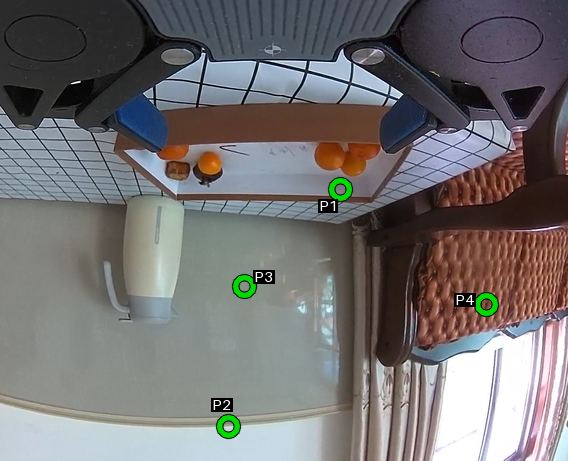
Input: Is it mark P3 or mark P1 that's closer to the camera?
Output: mark P1
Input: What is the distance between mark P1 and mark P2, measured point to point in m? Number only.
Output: 0.716
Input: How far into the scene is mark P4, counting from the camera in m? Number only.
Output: 0.892
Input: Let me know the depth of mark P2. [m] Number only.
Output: 0.789
